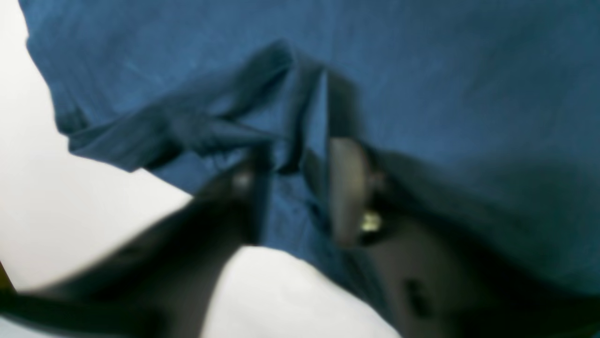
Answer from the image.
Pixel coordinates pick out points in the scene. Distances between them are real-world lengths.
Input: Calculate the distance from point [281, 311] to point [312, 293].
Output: Straight line: 0.033 meters.
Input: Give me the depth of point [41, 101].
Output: 0.204 meters from the camera.
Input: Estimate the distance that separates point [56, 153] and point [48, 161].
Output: I get 0.016 meters.
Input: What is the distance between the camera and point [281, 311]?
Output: That's 0.191 meters.
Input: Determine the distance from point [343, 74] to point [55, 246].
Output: Straight line: 0.328 meters.
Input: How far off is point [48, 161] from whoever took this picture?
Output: It's roughly 0.224 meters from the lens.
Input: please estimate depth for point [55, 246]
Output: Point [55, 246] sits about 0.256 meters away.
